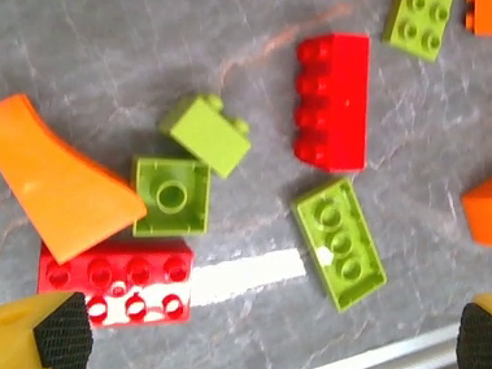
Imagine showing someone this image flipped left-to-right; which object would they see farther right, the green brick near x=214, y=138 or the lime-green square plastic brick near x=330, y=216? the green brick
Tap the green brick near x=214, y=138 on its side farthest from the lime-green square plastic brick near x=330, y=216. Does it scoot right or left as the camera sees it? right
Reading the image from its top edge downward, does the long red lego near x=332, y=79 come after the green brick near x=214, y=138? no
